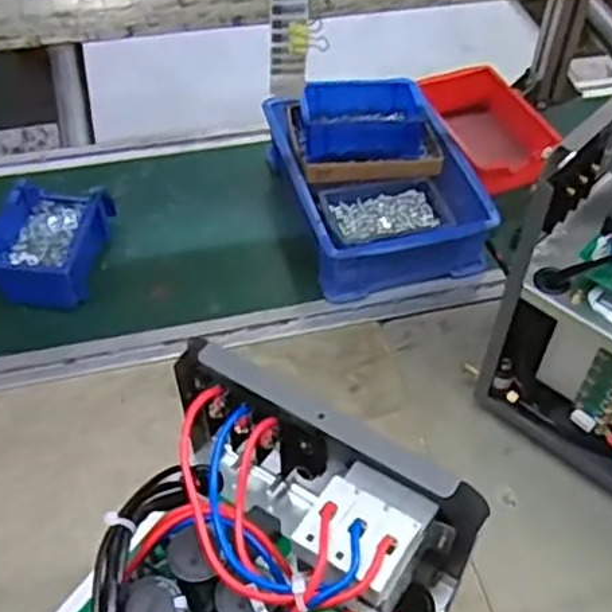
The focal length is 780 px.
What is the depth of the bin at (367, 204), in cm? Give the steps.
Endpoints: (345, 79), (420, 283)
Physical span ≈ 26.2 cm
Span in pixels = √((420 - 345)² + (283 - 79)²) = 217 px
Distance = focal length × physical span / span in pixels = 780 × 26.2 / 217 = 94.2 cm
